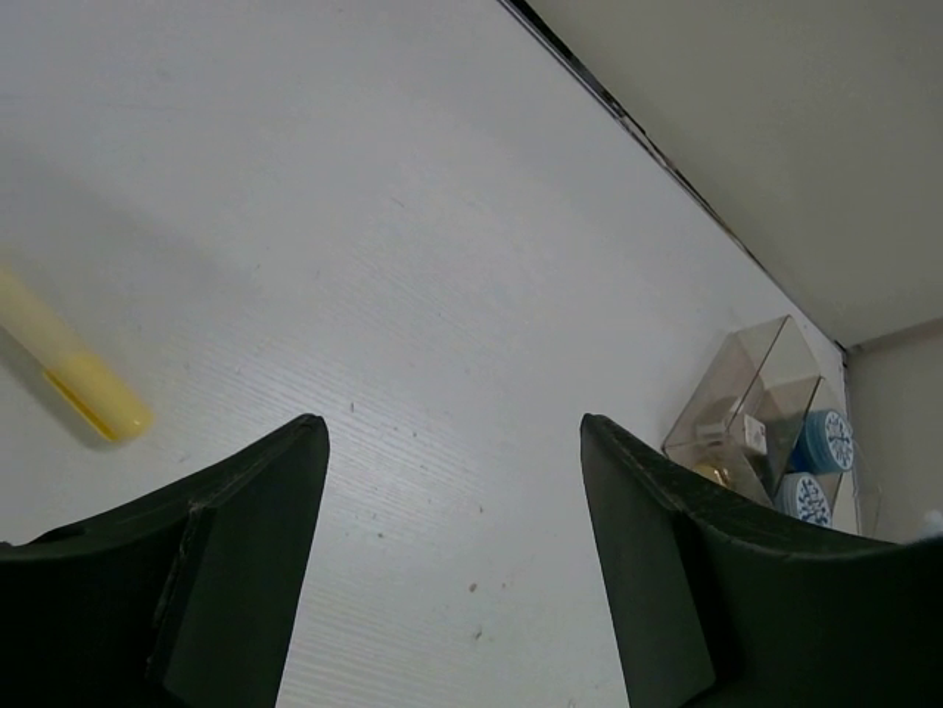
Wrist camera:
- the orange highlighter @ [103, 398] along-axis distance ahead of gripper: 5.7 centimeters.
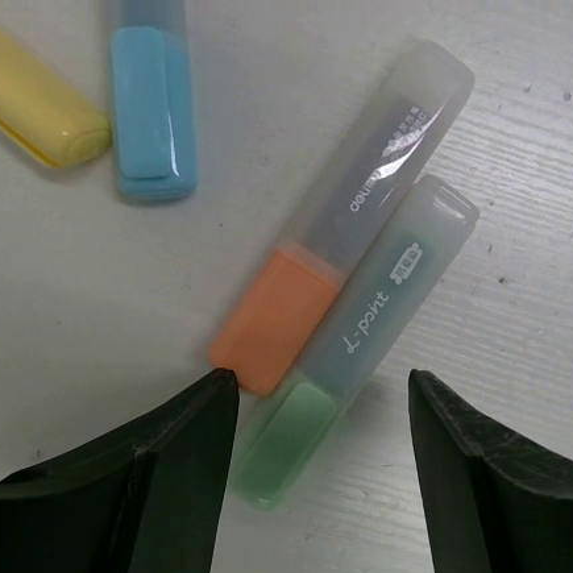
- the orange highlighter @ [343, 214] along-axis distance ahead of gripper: 4.1 centimeters.
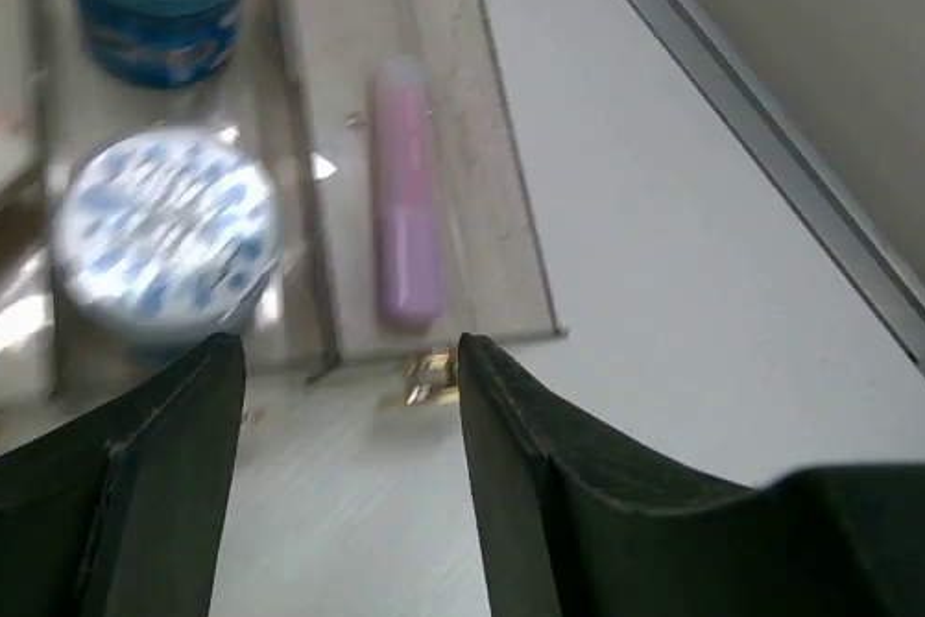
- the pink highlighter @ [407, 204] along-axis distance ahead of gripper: 13.3 centimeters.
